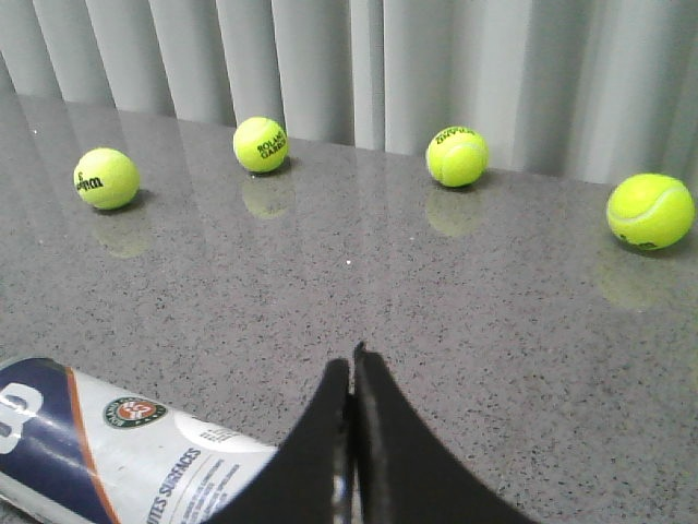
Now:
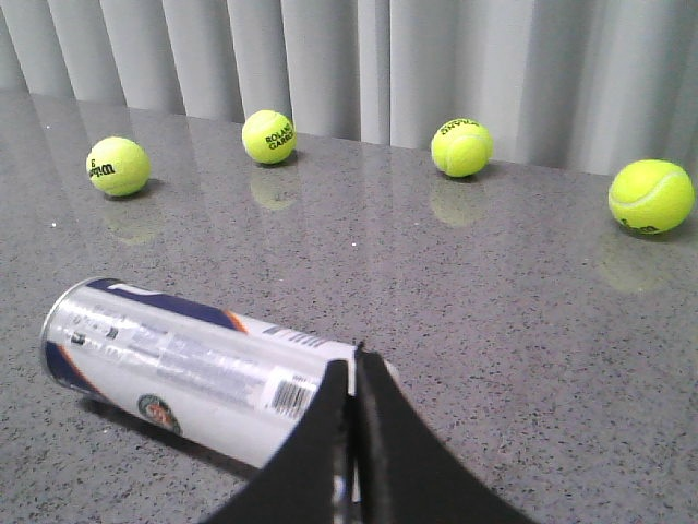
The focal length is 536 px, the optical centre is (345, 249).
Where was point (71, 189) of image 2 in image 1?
[59, 201]
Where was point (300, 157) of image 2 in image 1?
[293, 165]
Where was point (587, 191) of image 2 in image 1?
[585, 202]
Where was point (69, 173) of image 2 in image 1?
[56, 183]
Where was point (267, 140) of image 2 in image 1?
[259, 149]
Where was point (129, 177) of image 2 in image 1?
[117, 190]
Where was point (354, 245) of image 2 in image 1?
[349, 262]
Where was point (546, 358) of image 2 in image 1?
[545, 389]
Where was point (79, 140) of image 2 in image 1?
[67, 146]
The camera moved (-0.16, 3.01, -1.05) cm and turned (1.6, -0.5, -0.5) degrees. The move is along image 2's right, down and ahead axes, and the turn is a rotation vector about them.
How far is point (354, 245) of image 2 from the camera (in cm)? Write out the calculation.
In image 1: (349, 262)
Lens distortion: small
Corrected for the turn = (349, 262) rotated by (-1.6, 0.5, 0.5) degrees = (354, 277)
Parallax in y = 277 - 245 = 32 px
Pixels from centre = 277 - 249 = 28 px
Depth = (focal length * move down - pixels from centre * move ahead) / parallax = (536 * 3.01 - 28 * (-1.05)) / 32 = (1613.36 - (-29.4)) / 32 = 1642.76 / 32 = 51.3 cm
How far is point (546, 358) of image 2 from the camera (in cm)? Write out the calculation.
In image 1: (545, 389)
Lens distortion: small
Corrected for the turn = (545, 389) rotated by (-1.6, 0.5, 0.5) degrees = (551, 407)
Parallax in y = 407 - 358 = 49 px
Pixels from centre = 407 - 249 = 158 px
Depth = (focal length * move down - pixels from centre * move ahead) / parallax = (536 * 3.01 - 158 * (-1.05)) / 49 = (1613.36 - (-165.9)) / 49 = 1779.26 / 49 = 36.3 cm
